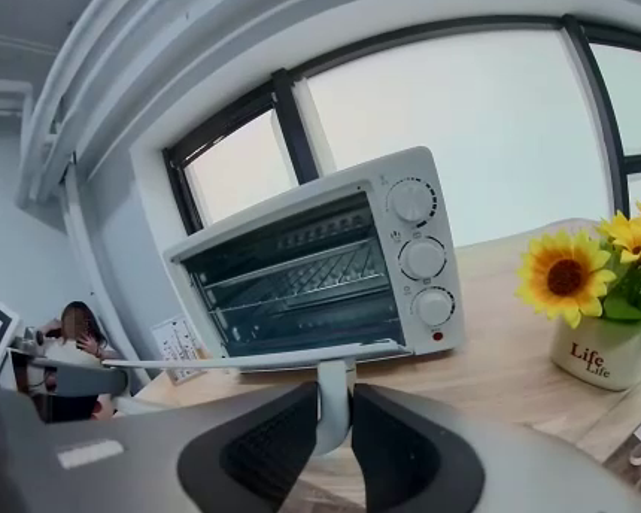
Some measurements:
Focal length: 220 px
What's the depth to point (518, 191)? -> 33.0 inches
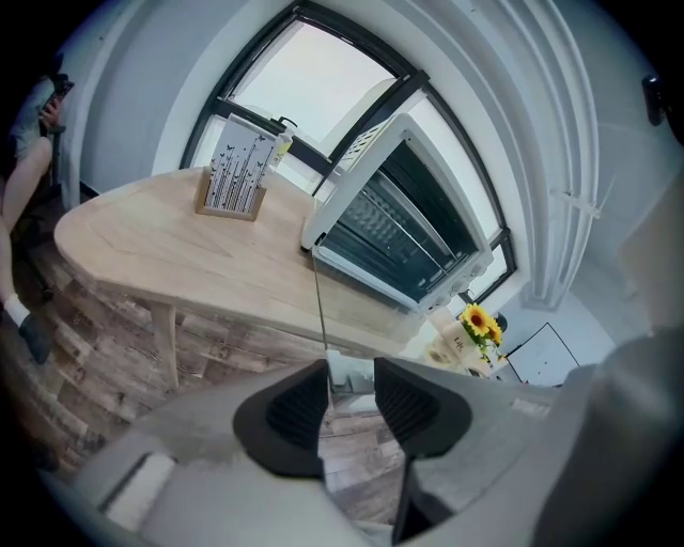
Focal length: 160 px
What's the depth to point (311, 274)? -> 10.0 inches
